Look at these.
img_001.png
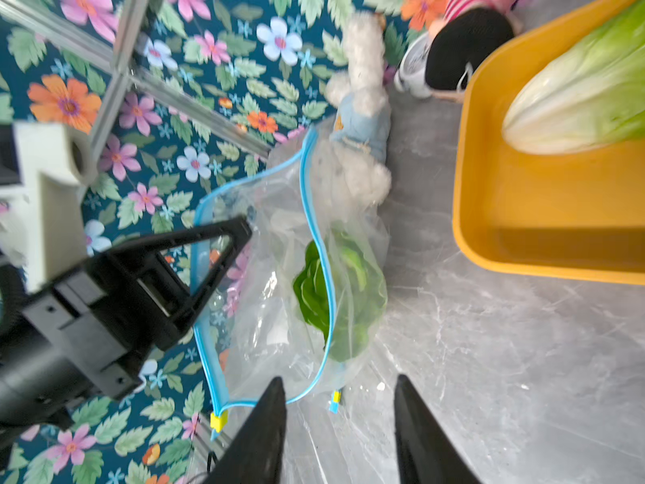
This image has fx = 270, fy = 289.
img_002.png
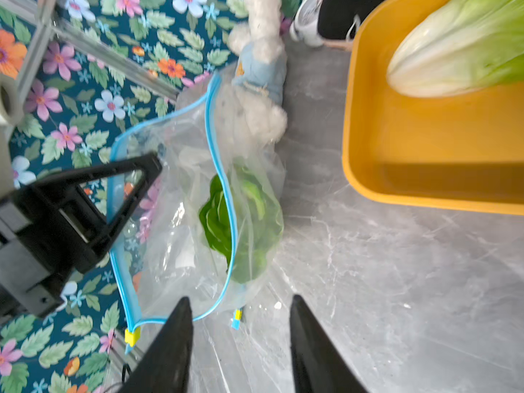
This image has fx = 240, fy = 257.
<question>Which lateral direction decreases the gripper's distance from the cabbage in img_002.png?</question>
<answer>right</answer>
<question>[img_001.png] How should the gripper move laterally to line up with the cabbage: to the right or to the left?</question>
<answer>right</answer>
